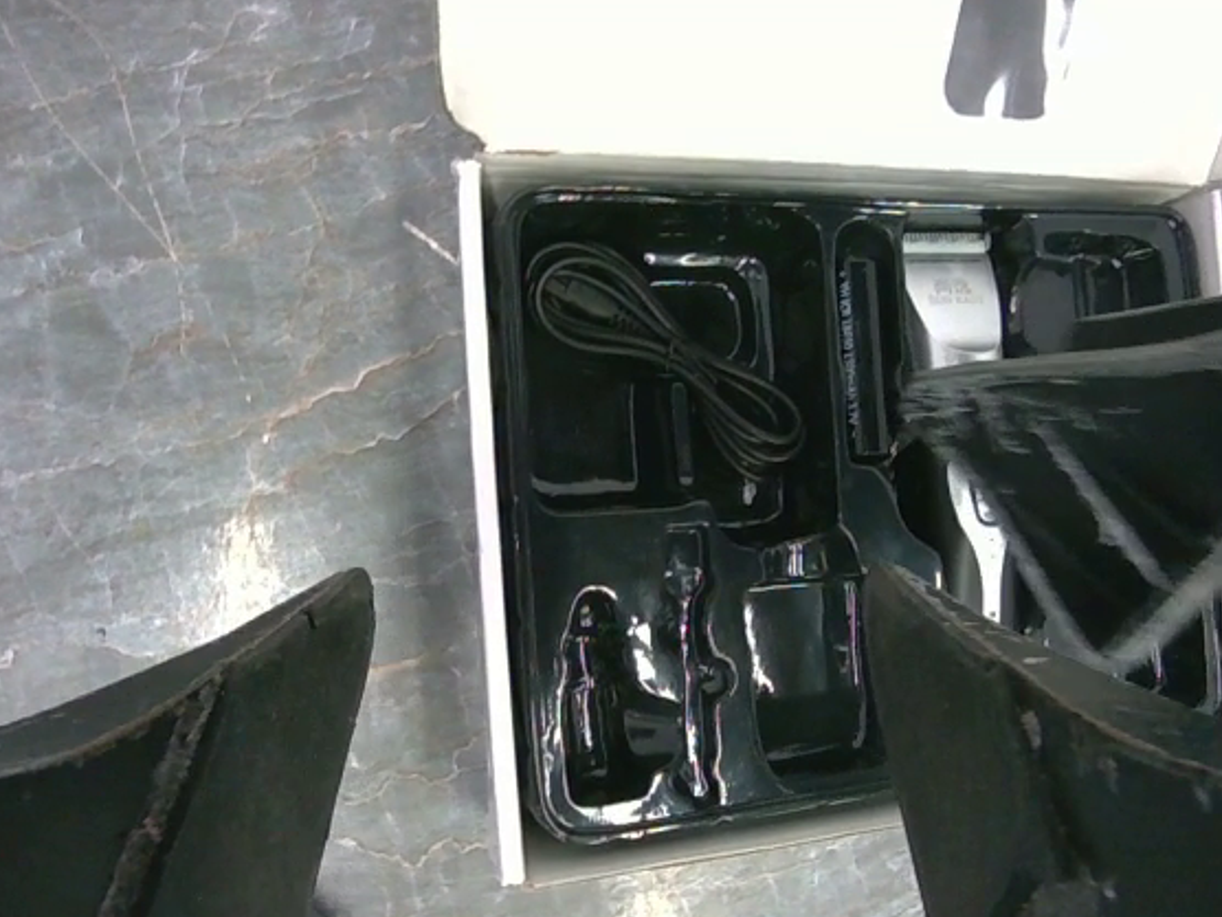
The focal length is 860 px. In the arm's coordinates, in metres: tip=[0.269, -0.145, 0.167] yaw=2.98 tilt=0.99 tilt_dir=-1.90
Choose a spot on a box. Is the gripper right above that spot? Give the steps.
Box: pixel (798, 71)
Going straight down, the gripper lands at: (537, 579)
Gap right in the picture: about 0.074 m
Gap up in the picture: about 0.149 m
Picture right, in the arm's axes = (cos(yaw), sin(yaw)) = (cos(2.98), sin(2.98)) = (-0.987, 0.161)
Picture up, in the arm's axes = (-sin(yaw), cos(yaw)) = (-0.161, -0.987)
Move = gap right * picture right + gap up * picture up = 0.074 * (-0.987, 0.161) + 0.149 * (-0.161, -0.987) = (-0.097, -0.135) m
New position = tip + move = (0.269, -0.145) + (-0.097, -0.135) = (0.172, -0.280) m
Length of the move = sqrt((-0.097)^2 + (-0.135)^2) = 0.166 m
Lined up (within 0.02 m)? 0.166 >= 0.02, so no
